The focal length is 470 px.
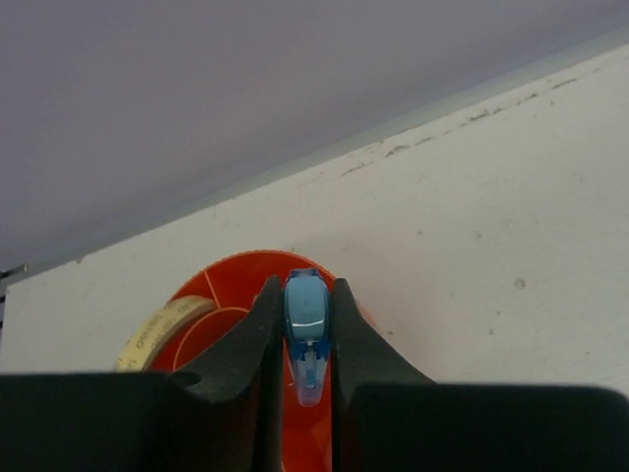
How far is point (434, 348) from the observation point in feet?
1.062

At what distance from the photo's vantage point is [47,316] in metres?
0.460

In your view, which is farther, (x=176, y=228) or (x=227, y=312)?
(x=176, y=228)

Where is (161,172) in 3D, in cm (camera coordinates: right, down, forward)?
(-14.0, -5.8, 43.5)

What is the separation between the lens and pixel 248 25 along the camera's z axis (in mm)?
320

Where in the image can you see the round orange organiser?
[225, 302]

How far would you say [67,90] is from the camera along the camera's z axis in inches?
13.18

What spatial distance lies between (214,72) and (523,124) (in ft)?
0.804

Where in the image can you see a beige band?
(159, 329)

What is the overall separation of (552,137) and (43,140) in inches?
15.57

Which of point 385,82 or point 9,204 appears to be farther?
point 9,204

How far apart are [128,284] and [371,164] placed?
0.249 m

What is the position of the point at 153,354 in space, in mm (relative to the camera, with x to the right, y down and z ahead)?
(-86, 64, 255)

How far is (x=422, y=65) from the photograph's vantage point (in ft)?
1.268

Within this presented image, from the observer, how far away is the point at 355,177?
40.4cm

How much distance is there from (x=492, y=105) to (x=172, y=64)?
0.837 feet

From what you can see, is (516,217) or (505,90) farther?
(505,90)

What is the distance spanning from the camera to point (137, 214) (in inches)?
18.78

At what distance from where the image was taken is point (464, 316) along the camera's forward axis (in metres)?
0.326
